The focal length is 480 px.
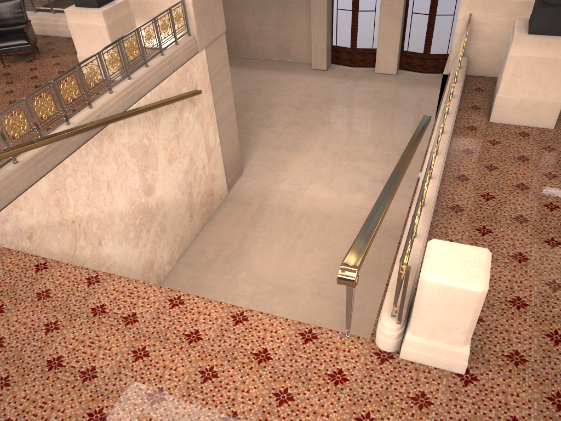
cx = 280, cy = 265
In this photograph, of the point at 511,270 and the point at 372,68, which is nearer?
the point at 511,270

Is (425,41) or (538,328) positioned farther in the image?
(425,41)

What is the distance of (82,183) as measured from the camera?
6.04 m

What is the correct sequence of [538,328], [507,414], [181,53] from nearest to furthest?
[507,414]
[538,328]
[181,53]

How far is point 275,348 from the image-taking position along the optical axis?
3.55m

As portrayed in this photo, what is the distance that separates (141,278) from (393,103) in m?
8.46

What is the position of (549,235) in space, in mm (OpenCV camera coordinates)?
(2377, -270, 4270)

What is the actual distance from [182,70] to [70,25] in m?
1.67

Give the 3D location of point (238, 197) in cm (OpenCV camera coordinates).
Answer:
(-87, -142, 1005)

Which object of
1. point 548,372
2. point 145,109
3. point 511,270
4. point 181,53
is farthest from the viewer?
point 181,53

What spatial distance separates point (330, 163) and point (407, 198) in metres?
2.02

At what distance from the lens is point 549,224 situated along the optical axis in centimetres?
437

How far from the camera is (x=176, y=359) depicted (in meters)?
3.53

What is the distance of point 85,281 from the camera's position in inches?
165

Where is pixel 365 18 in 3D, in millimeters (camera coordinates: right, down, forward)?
(2366, -6900, 13490)

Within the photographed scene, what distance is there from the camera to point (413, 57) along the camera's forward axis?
13726mm

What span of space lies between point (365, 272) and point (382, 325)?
495cm

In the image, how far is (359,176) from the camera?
34.0 feet

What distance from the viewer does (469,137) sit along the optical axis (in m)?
5.53

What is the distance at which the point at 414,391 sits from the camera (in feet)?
10.6

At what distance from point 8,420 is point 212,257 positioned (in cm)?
567

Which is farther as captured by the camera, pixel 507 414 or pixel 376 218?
pixel 376 218

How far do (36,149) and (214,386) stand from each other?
3.72 metres
